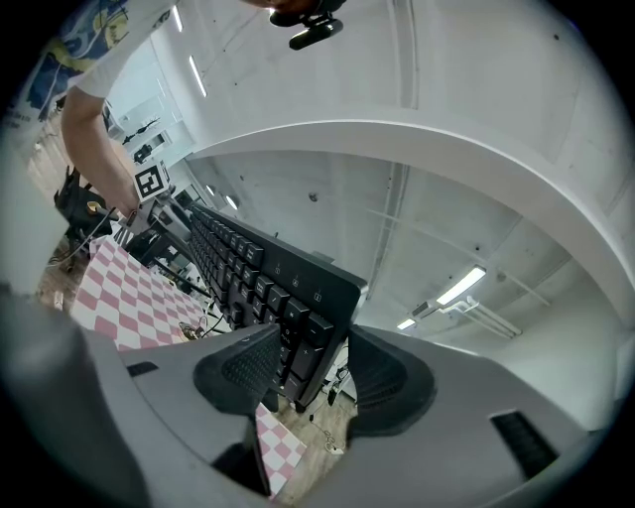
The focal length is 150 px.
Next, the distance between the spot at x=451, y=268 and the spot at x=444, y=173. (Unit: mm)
Around 2590 millimeters, point to point.

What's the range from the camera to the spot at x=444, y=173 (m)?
It's 0.602 meters away.

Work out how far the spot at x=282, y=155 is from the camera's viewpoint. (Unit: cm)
I'd say 316.6 centimeters.

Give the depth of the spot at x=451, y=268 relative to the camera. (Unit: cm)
Close to 224.5 centimeters.

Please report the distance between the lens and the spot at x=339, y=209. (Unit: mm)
Somewhere near 3382 millimeters.

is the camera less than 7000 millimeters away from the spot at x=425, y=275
yes

